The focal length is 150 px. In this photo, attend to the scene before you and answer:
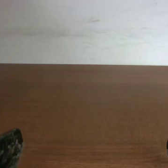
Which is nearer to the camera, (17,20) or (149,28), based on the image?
(149,28)

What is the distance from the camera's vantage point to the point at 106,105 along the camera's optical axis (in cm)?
39.3

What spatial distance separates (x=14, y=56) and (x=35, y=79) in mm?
197

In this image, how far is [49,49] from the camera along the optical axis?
0.620m

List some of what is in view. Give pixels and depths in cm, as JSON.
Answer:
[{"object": "pale wall", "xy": [97, 28], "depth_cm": 55.5}]

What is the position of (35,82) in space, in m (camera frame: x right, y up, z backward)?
(-0.160, 0.005, -0.517)

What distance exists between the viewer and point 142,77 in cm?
51.5

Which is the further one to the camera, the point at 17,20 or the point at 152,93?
the point at 17,20

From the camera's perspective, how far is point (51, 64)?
643 millimetres

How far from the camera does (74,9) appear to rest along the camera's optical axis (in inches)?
20.99

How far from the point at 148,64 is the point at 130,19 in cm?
19.4

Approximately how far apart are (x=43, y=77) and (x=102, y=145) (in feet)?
1.137

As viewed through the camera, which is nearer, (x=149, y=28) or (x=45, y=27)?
(x=149, y=28)

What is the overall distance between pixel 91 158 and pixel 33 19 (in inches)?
20.35

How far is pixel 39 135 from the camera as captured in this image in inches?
12.60

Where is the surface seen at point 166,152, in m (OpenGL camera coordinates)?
(0.152, -0.127, -0.263)

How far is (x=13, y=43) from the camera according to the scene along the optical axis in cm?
62.9

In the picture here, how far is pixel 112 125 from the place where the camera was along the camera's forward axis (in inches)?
13.04
